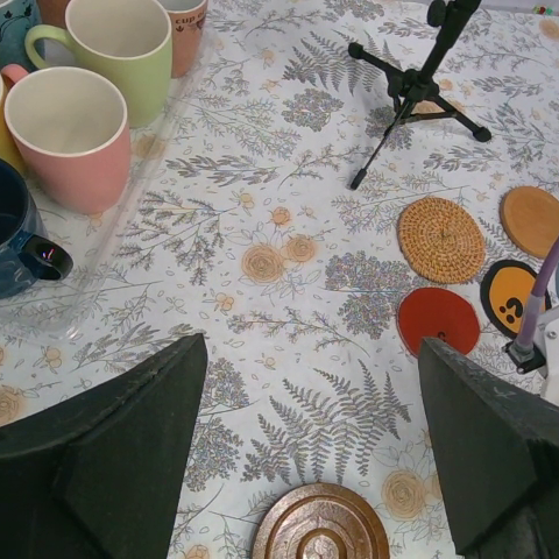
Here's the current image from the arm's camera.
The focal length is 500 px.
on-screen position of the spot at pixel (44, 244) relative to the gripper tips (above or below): above
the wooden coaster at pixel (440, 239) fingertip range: 40.4 cm
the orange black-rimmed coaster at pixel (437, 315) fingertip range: 36.4 cm
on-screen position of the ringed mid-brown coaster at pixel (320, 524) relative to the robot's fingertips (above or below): below
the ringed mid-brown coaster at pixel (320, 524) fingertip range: 29.7 cm
